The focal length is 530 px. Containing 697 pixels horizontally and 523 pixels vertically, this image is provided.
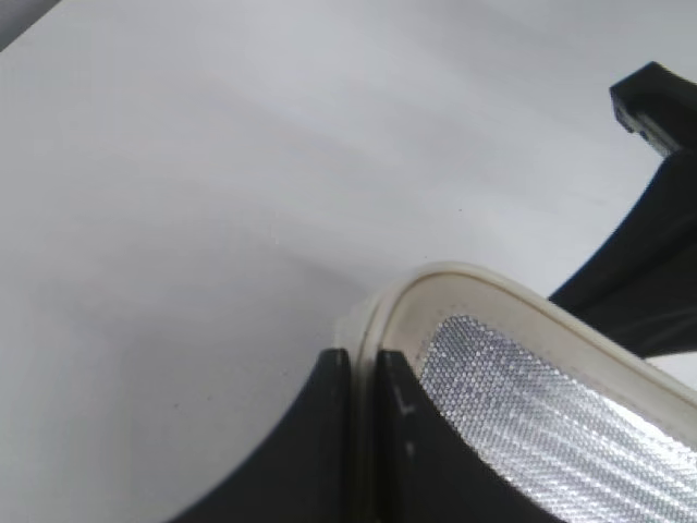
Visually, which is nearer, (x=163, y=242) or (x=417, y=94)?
(x=163, y=242)

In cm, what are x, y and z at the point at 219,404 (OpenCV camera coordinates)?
(-5.3, 6.7, 22.2)

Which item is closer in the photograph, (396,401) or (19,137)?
(396,401)

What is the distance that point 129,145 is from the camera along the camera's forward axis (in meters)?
0.276

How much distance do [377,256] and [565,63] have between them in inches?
8.58

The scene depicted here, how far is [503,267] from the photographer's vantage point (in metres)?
0.284

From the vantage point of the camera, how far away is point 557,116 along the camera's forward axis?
1.147 ft

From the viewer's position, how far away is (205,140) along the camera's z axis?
0.288 metres

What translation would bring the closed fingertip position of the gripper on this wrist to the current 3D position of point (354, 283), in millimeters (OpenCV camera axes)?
(0, -16, 142)

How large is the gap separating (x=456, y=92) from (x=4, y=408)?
0.952 ft

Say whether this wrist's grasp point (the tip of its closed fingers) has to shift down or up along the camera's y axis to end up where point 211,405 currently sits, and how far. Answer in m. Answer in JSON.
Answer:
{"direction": "down", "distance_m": 0.031}

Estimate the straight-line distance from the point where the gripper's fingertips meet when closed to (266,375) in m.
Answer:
0.121

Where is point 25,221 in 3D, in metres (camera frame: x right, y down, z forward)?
(-0.147, -0.010, 0.245)

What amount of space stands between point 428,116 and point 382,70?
4.4 cm

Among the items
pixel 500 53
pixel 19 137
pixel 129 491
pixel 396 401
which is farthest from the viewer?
pixel 500 53

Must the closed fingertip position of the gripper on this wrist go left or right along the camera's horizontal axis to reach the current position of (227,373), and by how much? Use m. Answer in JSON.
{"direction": "left", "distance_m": 0.055}

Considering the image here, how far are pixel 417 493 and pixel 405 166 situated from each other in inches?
9.87

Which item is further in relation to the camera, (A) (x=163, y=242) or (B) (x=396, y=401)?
(A) (x=163, y=242)

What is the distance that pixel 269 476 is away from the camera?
72 millimetres

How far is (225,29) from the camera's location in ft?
1.088

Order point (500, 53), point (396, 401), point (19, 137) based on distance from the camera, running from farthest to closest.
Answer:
point (500, 53)
point (19, 137)
point (396, 401)

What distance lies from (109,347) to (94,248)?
4.8 cm

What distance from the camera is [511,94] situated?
1.152 ft

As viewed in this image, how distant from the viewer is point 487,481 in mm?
71

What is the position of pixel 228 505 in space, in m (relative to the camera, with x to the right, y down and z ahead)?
(-0.014, 0.031, 0.064)

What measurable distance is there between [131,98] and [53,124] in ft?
0.134

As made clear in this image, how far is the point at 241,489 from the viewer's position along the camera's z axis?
6.8 centimetres
